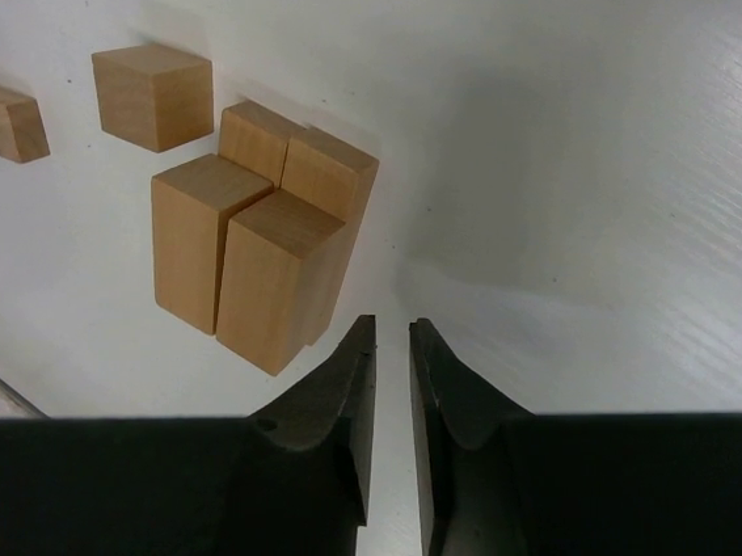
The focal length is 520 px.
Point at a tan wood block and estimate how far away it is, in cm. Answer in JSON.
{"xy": [8, 130], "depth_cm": 20.7}
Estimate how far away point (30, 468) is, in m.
0.03
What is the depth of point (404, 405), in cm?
20.0
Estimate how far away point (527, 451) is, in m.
0.03
